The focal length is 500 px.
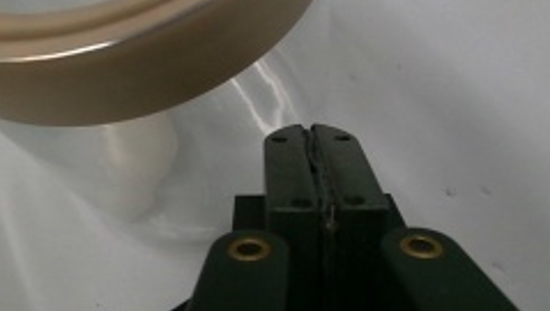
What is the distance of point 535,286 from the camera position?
0.440 feet

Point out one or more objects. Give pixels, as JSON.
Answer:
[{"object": "glass pitcher", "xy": [123, 28]}]

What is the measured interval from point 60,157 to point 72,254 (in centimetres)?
3.0

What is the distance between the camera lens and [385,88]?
0.161 m

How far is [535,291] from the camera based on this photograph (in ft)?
0.438

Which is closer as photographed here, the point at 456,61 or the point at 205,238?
the point at 205,238

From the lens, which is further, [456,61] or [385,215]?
[456,61]

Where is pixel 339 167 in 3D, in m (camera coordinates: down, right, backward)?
(0.002, 0.011, -0.089)

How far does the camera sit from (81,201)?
5.97 inches

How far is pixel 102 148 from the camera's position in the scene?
0.151m

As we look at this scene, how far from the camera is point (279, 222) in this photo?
3.06 inches

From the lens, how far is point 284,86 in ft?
0.530

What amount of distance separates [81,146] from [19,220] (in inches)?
1.13

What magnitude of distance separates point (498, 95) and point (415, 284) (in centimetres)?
11.3

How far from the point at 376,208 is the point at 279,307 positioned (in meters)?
0.024

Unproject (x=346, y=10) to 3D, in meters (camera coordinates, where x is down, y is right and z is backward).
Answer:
(-0.051, 0.025, -0.175)

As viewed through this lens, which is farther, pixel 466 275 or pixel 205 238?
pixel 205 238

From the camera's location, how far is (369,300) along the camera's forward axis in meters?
0.077
